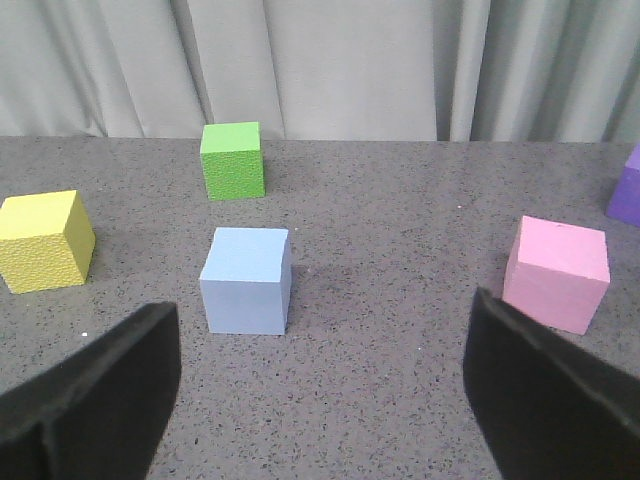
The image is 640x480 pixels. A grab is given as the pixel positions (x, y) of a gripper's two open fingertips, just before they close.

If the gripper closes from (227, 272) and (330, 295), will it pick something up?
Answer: No

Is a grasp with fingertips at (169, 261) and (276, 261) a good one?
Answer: No

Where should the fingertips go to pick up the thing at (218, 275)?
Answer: [[195, 302], [298, 260]]

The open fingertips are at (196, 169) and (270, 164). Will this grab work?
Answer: Yes

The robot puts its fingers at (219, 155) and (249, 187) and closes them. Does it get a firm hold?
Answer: No

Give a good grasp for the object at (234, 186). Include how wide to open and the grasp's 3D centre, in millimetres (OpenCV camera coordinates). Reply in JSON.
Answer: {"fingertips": [[197, 163], [271, 158]], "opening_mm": 81, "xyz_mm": [-95, -62, 541]}

